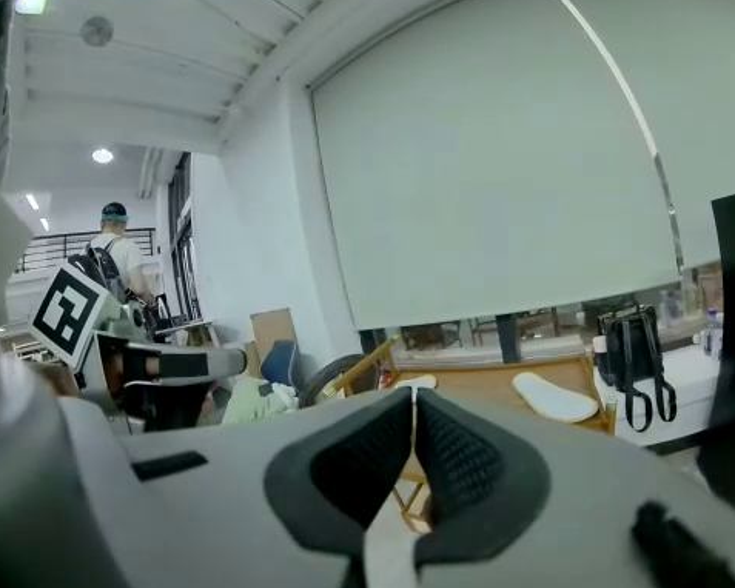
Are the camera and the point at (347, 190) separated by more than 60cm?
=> Yes.
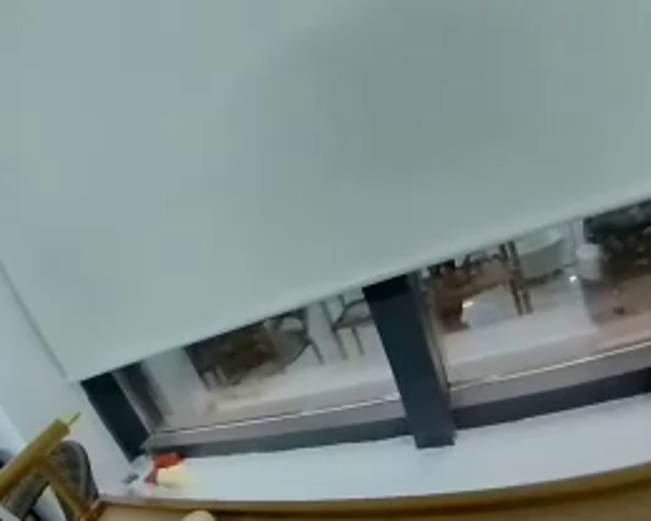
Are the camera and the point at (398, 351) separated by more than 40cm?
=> Yes.
